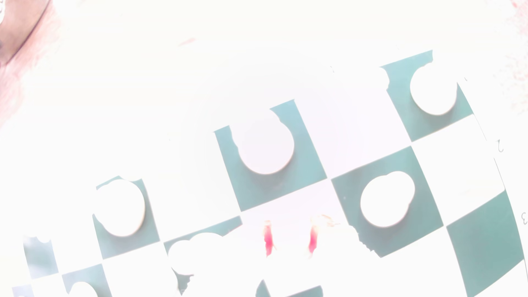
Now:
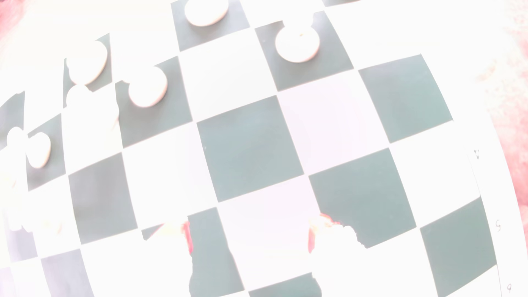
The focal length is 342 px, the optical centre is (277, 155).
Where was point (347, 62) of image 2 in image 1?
[437, 218]
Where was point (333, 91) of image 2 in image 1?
[423, 257]
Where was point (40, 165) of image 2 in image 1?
out of view
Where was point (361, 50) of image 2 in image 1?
[452, 199]
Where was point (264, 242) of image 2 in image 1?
out of view
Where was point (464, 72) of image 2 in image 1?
out of view
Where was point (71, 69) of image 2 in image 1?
[101, 219]
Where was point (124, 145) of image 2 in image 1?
out of view
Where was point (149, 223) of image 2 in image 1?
out of view
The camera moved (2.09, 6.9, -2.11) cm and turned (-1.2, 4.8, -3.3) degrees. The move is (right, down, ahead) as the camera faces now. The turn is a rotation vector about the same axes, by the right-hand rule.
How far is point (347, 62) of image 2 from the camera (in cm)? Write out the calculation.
Same point in image 1: (437, 218)
Lens distortion: too large to triangulate
Estimated depth ≈ 14.7 cm
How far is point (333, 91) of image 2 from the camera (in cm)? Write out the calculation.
Same point in image 1: (423, 257)
Lens distortion: too large to triangulate
Estimated depth ≈ 14.4 cm
